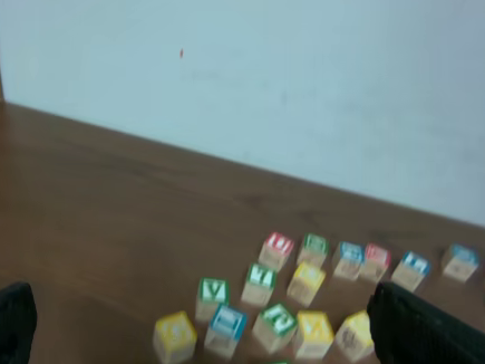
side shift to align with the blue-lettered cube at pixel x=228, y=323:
Right 0.027m
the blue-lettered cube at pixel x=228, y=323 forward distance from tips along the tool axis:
0.177m
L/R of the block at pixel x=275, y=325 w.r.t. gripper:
Right
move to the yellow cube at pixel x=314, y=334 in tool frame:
Right 0.112m, down 0.222m, forward 0.176m
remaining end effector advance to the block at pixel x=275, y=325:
0.181m
